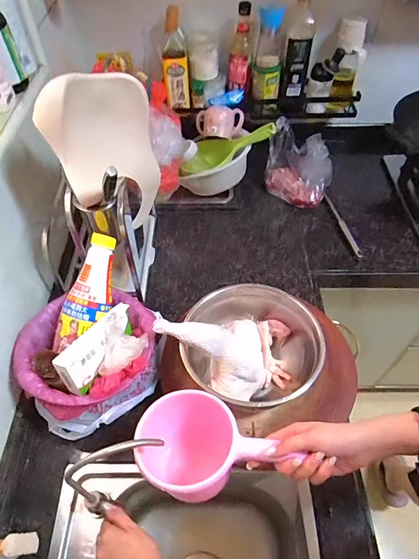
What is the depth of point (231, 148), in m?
0.948
